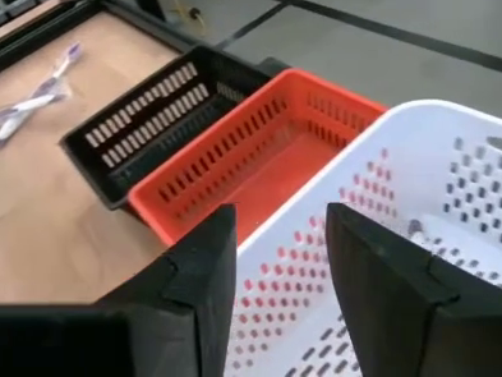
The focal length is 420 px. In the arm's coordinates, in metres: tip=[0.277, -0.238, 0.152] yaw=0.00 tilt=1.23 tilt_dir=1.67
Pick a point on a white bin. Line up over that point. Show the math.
White bin: at (468, 211)
Where the gripper would land: below the image
Gap right in the image ≈ 0.087 m
Gap up in the image ≈ 0.082 m
Image right, in the arm's axes = (cos(yaw), sin(yaw)) = (cos(0.00), sin(0.00)) = (1.000, 0.000)
Image up, in the arm's axes = (-sin(yaw), cos(yaw)) = (0.000, 1.000)
Move = gap right · image right + gap up · image up = 0.087 · (1.000, 0.000) + 0.082 · (0.000, 1.000) = (0.087, 0.082) m
Goal = tip + move = (0.277, -0.238) + (0.087, 0.082) = (0.364, -0.156) m
Length of the move = √(0.087² + 0.082²) = 0.120 m
Lined up before moving (within 0.02 m)? 0.120 ≥ 0.02, so no
